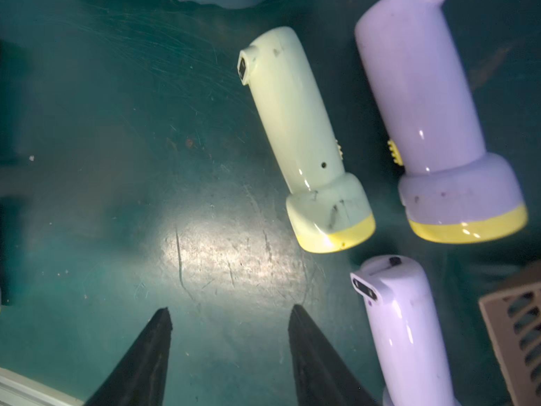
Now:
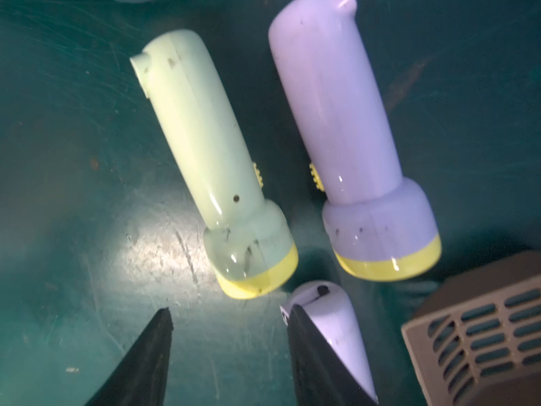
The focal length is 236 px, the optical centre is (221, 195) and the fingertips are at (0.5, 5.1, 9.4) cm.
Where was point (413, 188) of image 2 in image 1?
[497, 159]
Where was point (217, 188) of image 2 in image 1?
[305, 156]
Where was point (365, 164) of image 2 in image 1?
[448, 136]
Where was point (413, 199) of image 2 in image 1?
[496, 169]
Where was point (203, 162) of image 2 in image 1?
[293, 135]
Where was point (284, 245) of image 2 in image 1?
[364, 209]
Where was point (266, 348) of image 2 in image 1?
[331, 319]
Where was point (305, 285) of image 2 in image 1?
[375, 257]
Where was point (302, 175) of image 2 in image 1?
[376, 155]
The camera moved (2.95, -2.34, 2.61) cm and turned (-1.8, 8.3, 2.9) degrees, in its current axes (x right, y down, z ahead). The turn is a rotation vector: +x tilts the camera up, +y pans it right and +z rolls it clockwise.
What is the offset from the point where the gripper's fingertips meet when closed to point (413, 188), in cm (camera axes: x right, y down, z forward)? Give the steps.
In image 1: (497, 159)
Lens distortion: small
Corrected for the turn = (497, 159) rotated by (1.8, -8.3, -2.9) degrees = (427, 146)
Parallax in y = 146 - 188 = -42 px
Pixels from centre = 146 - 195 = -49 px
Depth = (focal length * move down - pixels from centre * move ahead) / parallax = (236 * (-2.34) - (-49) * 2.61) / (-42) = (-552.24 - (-127.89)) / (-42) = -424.35 / (-42) = 10.1 cm
Right of the camera = (x - centre x) * depth / focal length = (413 - 221) * 10.1 / 236 = 8.2 cm
Down from the camera = (y - centre y) * depth / focal length = (188 - 195) * 10.1 / 236 = -0.3 cm
From the fingertips = (right, down, depth) - fingertips = (8.2, -0.3, 10.1) - (0.5, 5.1, 9.4) = (7.7, -5.4, 0.7) cm
Would closing now pinch that exact spot? no
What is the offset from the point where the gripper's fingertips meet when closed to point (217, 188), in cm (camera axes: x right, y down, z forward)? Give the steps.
In image 1: (305, 156)
Lens distortion: small
Corrected for the turn = (305, 156) rotated by (1.8, -8.3, -2.9) degrees = (266, 147)
Parallax in x = 266 - 217 = 49 px
Pixels from centre = 266 - 221 = 45 px
Depth = (focal length * move right - pixels from centre * move ahead) / parallax = (236 * 2.95 - 45 * 2.61) / 49 = (696.2 - 117.45) / 49 = 578.75 / 49 = 11.8 cm
Right of the camera = (x - centre x) * depth / focal length = (217 - 221) * 11.8 / 236 = -0.2 cm
Down from the camera = (y - centre y) * depth / focal length = (188 - 195) * 11.8 / 236 = -0.4 cm
From the fingertips = (right, down, depth) - fingertips = (-0.2, -0.4, 11.8) - (0.5, 5.1, 9.4) = (-0.7, -5.5, 2.4) cm
Would closing now pinch that exact spot? no
